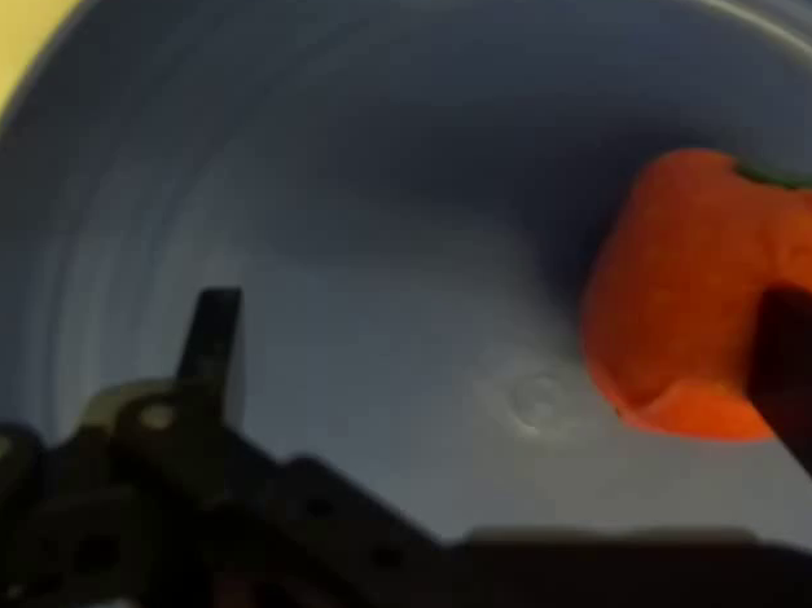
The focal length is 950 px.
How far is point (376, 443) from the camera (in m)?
0.217
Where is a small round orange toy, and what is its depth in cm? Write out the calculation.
Location: (729, 229)
Edges: (712, 439), (784, 176)
Span in pixels = √((784 − 712)² + (439 − 176)²) = 273 px
Real span ≈ 4.8 cm
Distance from the camera = focal length × real span / span in pixels = 950 × 4.8 / 273 = 16.7 cm
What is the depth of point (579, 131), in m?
0.201
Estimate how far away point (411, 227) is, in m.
0.207
